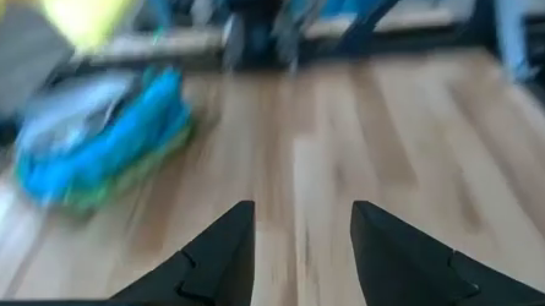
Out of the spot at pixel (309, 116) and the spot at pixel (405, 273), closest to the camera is the spot at pixel (405, 273).
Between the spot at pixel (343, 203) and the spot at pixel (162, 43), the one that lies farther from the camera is the spot at pixel (162, 43).
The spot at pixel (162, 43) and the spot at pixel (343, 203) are 556 mm apart.
